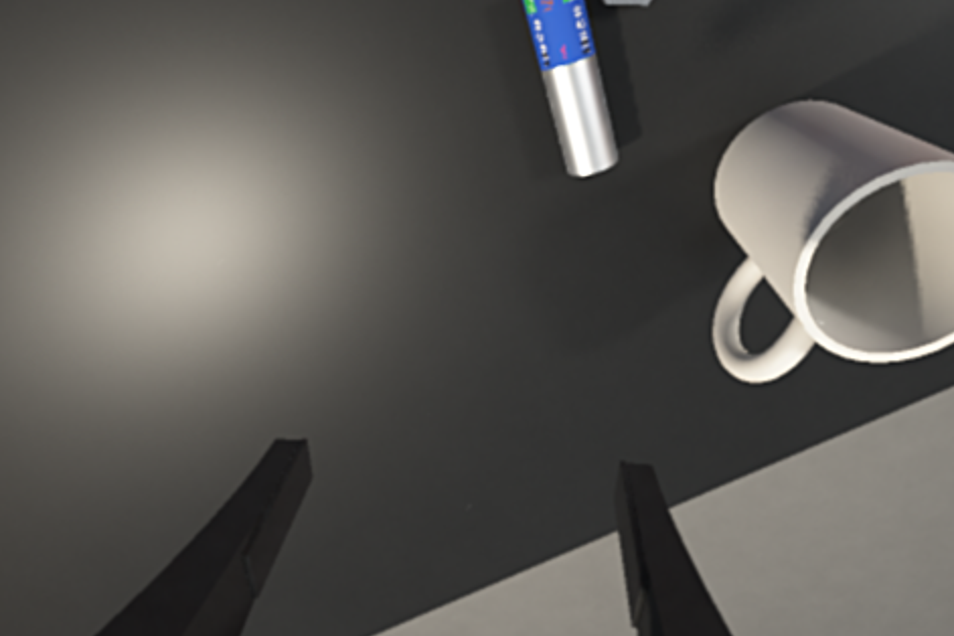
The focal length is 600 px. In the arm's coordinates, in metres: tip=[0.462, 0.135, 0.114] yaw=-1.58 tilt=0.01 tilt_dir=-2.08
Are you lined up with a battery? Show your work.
Battery: at (572, 73)
Going straight down, the gripper lands at: (498, 214)
Offset right in the picture ≈ 0.025 m
Offset up in the picture ≈ 0.064 m
Picture right, in the arm's axes = (cos(yaw), sin(yaw)) = (cos(-1.58), sin(-1.58)) = (-0.009, -1.000)
Picture up, in the arm's axes = (-sin(yaw), cos(yaw)) = (1.000, -0.009)
Move = offset right × picture right + offset up × picture up = 0.025 × (-0.009, -1.000) + 0.064 × (1.000, -0.009) = (0.064, -0.026) m
New position = tip + move = (0.462, 0.135) + (0.064, -0.026) = (0.526, 0.109) m
Distance to move = √(0.064² + (-0.026)²) = 0.069 m
Lined up (within 0.02 m)? 0.069 ≥ 0.02, so no
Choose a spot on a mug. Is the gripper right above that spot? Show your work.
Mug: at (878, 254)
Going straight down, the gripper lands at: (498, 214)
Offset right in the picture ≈ 0.149 m
Offset up in the picture ≈ 0.006 m (measured parallel to the ground, though from here the point appears below the landing spot)
Picture right, in the arm's axes = (cos(yaw), sin(yaw)) = (cos(-1.58), sin(-1.58)) = (-0.009, -1.000)
Picture up, in the arm's axes = (-sin(yaw), cos(yaw)) = (1.000, -0.009)
Move = offset right × picture right + offset up × picture up = 0.149 × (-0.009, -1.000) + 0.006 × (1.000, -0.009) = (0.005, -0.149) m
New position = tip + move = (0.462, 0.135) + (0.005, -0.149) = (0.467, -0.014) m
Distance to move = √(0.005² + (-0.149)²) = 0.149 m
Lined up (within 0.02 m)? 0.149 ≥ 0.02, so no
